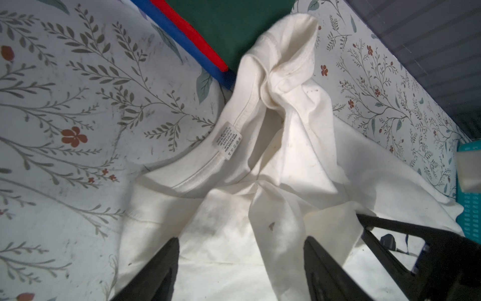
Is the breadth of the care label located at column 229, row 138 smaller than 1 centimetre? (yes/no)
=> no
How distant is the white tee located at column 304, row 172 from the care label located at column 229, row 138 in cm? Round it.
=> around 9 centimetres
